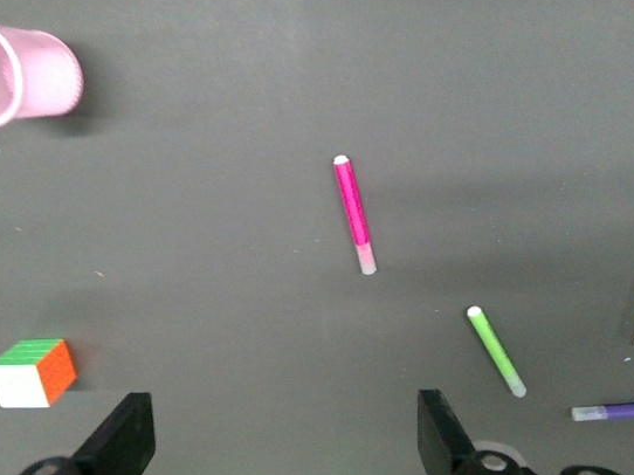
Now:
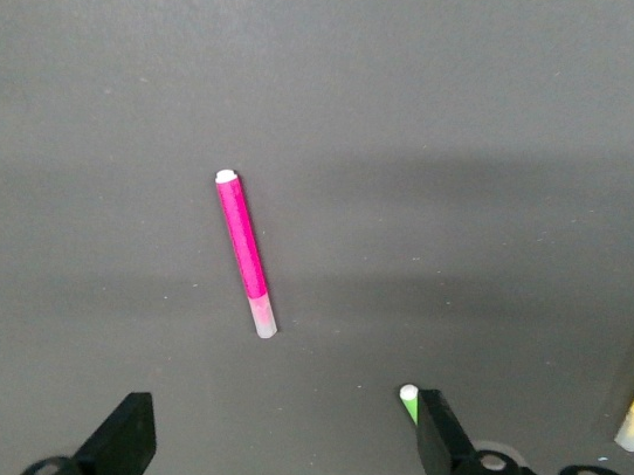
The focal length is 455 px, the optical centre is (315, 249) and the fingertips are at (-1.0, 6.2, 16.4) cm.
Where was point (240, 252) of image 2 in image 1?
[351, 212]
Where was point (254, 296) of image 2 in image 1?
[360, 243]
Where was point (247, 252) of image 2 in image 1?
[356, 212]
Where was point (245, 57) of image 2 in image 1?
[352, 80]
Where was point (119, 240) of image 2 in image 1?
[265, 212]
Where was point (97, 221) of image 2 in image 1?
[250, 199]
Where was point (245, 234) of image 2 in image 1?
[354, 199]
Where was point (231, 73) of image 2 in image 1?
[343, 91]
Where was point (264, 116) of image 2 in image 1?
[367, 118]
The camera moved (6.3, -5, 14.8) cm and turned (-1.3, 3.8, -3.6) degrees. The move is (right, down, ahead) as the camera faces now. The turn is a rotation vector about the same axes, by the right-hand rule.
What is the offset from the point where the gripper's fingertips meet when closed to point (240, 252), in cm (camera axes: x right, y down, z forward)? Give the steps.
Same point in image 1: (351, 212)
Lens distortion: small
Corrected for the turn = (351, 212) rotated by (1.3, -3.8, 3.6) degrees = (323, 203)
Parallax in x = 323 - 240 = 83 px
Pixels from centre = 323 - 315 = 8 px
Depth = (focal length · move right - pixels from centre · move ahead) / parallax = (455 · 6.3 - 8 · 14.8) / 83 = (2866.5 - 118.4) / 83 = 2748.1 / 83 = 33.1 cm
Right of the camera = (x - centre x) · depth / focal length = (240 - 315) · 33.1 / 455 = -5.5 cm
Down from the camera = (y - centre y) · depth / focal length = (252 - 249) · 33.1 / 455 = 0.2 cm
From the fingertips = (right, down, depth) - fingertips = (-5.5, 0.2, 33.1) - (-1.0, 6.2, 16.4) = (-4.5, -6.0, 16.7) cm
Would the fingertips close on that exact spot? no
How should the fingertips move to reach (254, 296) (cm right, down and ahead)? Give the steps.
Same point in image 1: (360, 243)
Lens distortion: small
Corrected for the turn = (360, 243) rotated by (1.3, -3.8, 3.6) degrees = (330, 235)
Parallax in x = 330 - 254 = 76 px
Pixels from centre = 330 - 315 = 15 px
Depth = (focal length · move right - pixels from centre · move ahead) / parallax = (455 · 6.3 - 15 · 14.8) / 76 = (2866.5 - 222) / 76 = 2644.5 / 76 = 34.8 cm
Right of the camera = (x - centre x) · depth / focal length = (254 - 315) · 34.8 / 455 = -4.7 cm
Down from the camera = (y - centre y) · depth / focal length = (296 - 249) · 34.8 / 455 = 3.6 cm
From the fingertips = (right, down, depth) - fingertips = (-4.7, 3.6, 34.8) - (-1.0, 6.2, 16.4) = (-3.7, -2.6, 18.4) cm
Would the fingertips close on that exact spot? no
